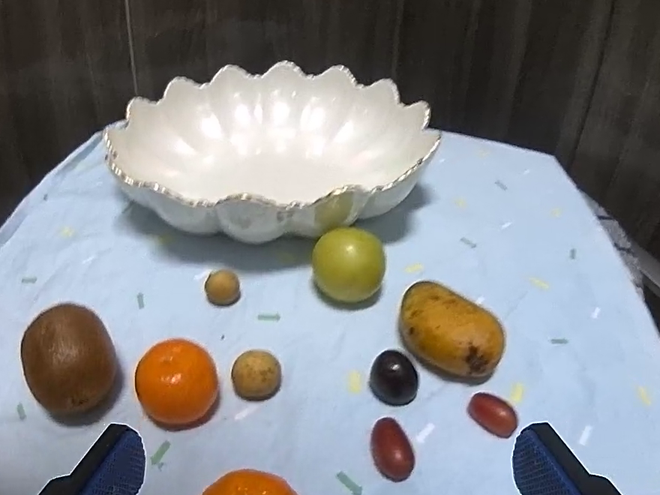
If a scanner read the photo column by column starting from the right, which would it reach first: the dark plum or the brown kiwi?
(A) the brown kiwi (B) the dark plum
B

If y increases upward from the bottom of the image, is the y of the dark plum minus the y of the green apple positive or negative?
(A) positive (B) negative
B

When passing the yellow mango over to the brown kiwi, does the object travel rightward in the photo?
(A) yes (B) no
B

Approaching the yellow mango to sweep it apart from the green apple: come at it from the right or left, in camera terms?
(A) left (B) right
A

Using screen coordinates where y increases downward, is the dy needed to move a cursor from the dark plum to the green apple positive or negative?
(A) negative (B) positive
A

